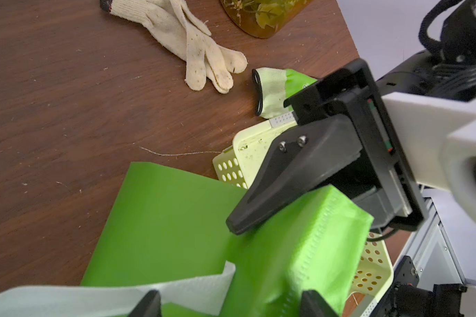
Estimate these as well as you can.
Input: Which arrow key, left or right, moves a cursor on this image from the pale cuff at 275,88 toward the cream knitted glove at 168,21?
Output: Left.
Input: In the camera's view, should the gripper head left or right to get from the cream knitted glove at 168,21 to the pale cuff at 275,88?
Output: Right.
